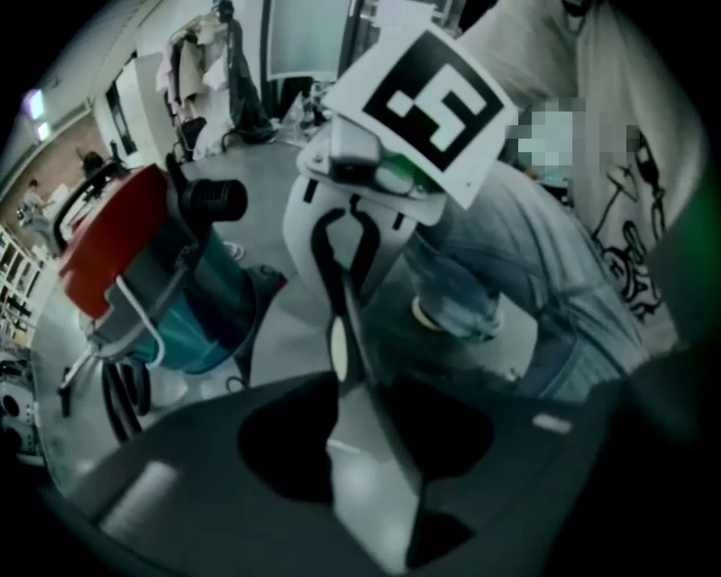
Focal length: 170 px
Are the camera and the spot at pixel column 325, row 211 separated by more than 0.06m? yes
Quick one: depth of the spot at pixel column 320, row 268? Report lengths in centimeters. about 13.3cm
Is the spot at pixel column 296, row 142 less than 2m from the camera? yes
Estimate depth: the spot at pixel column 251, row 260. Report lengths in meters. about 0.530m
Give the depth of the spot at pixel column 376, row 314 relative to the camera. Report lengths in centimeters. about 52.0cm
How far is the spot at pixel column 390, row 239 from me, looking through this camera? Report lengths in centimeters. about 13.1cm
